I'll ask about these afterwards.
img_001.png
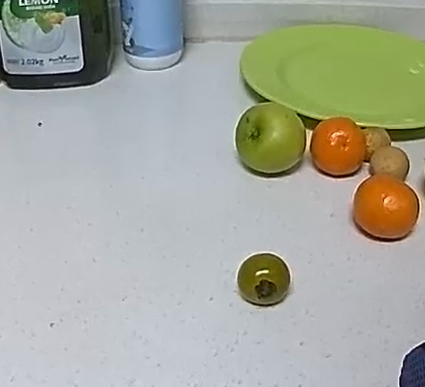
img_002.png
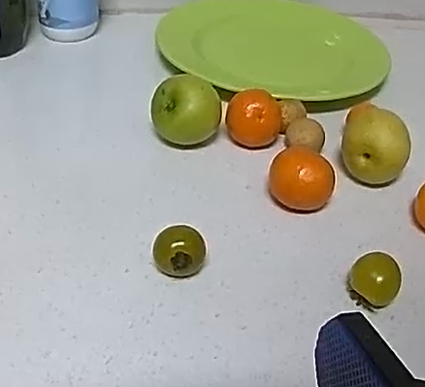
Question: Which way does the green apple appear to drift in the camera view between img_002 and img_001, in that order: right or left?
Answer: right

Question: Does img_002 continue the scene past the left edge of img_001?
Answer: no

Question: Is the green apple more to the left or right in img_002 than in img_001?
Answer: left

